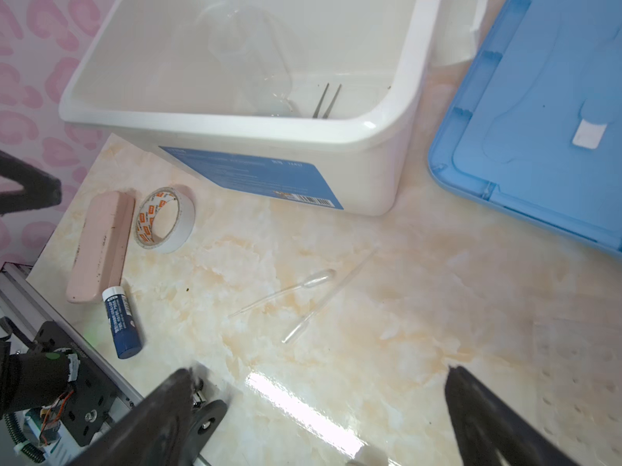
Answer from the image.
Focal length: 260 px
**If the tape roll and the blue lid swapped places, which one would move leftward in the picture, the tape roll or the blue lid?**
the blue lid

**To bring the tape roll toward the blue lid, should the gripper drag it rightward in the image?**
yes

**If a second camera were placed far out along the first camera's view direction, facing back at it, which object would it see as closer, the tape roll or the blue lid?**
the tape roll

